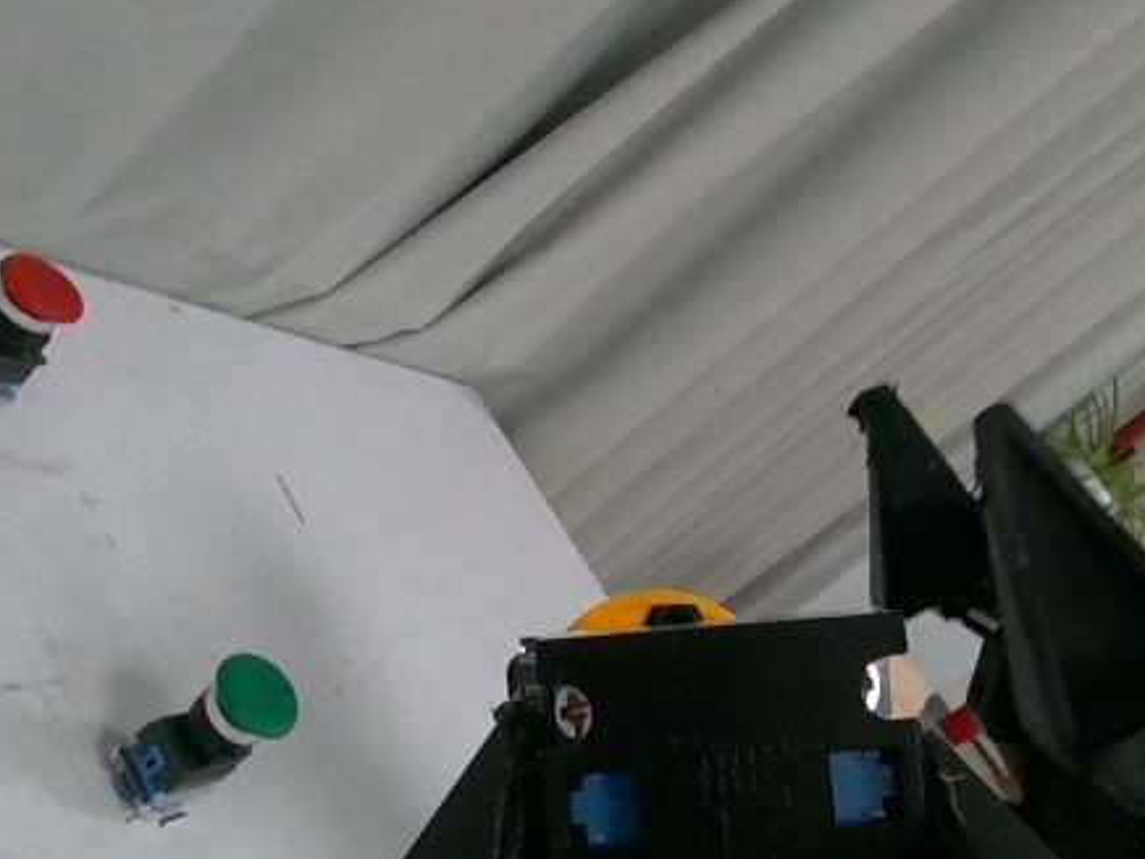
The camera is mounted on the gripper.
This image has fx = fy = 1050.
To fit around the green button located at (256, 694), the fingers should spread 3.2 centimeters.
